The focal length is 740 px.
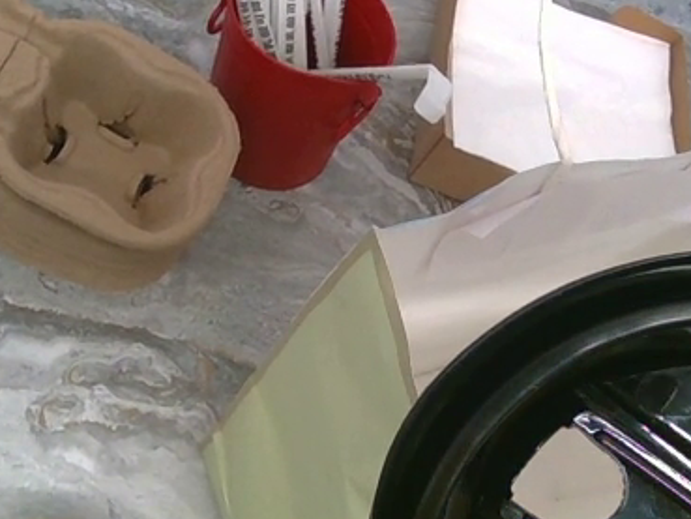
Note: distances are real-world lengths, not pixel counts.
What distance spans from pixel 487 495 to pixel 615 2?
734mm

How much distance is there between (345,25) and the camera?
18.35 inches

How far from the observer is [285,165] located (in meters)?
0.470

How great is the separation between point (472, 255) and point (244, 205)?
309 mm

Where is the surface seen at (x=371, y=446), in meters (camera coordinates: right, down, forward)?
(0.007, 0.051, 0.198)

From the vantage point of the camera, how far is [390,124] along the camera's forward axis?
0.556 m

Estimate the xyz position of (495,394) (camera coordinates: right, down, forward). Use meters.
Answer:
(0.019, 0.017, 0.091)

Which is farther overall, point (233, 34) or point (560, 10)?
point (560, 10)

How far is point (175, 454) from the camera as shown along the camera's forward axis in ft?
1.333

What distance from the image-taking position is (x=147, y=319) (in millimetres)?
434

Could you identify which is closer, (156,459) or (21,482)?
(21,482)

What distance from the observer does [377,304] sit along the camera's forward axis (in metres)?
0.185

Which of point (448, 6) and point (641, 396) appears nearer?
point (641, 396)

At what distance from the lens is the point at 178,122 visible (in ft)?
1.284

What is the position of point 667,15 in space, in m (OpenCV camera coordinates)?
(0.329, -0.248, 0.746)

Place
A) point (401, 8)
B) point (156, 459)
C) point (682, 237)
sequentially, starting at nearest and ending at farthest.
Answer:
point (682, 237) → point (156, 459) → point (401, 8)

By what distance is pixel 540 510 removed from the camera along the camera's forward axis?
0.104 metres

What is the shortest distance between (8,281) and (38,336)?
0.117ft

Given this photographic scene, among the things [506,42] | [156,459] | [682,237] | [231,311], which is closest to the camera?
[682,237]

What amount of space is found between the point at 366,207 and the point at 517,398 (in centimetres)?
43.0

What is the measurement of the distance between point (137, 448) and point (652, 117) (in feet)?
1.529

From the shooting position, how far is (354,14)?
456 millimetres

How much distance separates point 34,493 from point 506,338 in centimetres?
35.7
